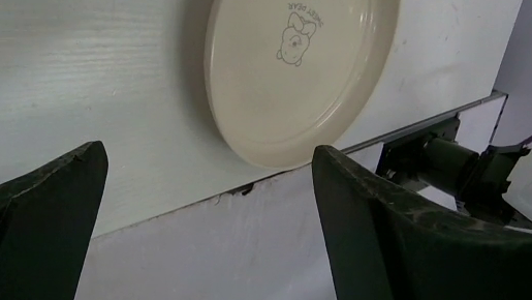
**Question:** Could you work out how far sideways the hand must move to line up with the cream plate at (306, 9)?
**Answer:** Right 66 mm.

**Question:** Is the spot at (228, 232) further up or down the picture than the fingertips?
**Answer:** Down.

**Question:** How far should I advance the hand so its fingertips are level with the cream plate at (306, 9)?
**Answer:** 162 mm.

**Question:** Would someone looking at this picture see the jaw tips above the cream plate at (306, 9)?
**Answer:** No.

